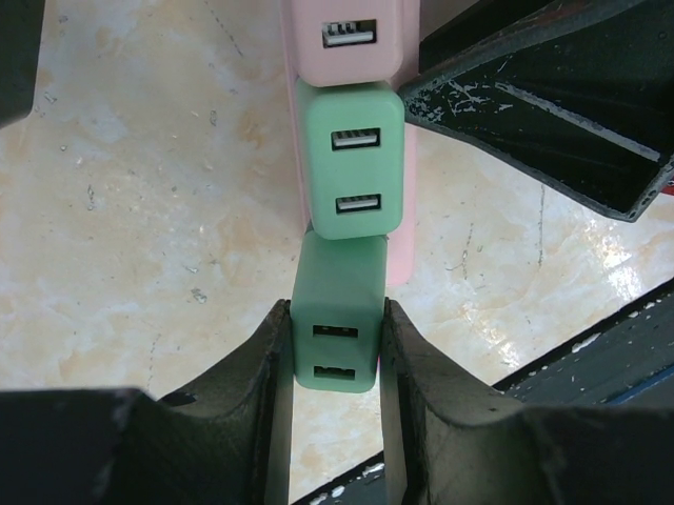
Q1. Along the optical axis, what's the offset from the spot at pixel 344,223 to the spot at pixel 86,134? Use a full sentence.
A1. How much farther the spot at pixel 86,134 is than the spot at pixel 344,223 from the camera: 5.0 centimetres.

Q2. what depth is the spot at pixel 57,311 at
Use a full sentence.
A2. The camera's distance to the spot at pixel 57,311 comes out to 21.4 centimetres.

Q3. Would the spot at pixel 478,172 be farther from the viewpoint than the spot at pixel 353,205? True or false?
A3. true

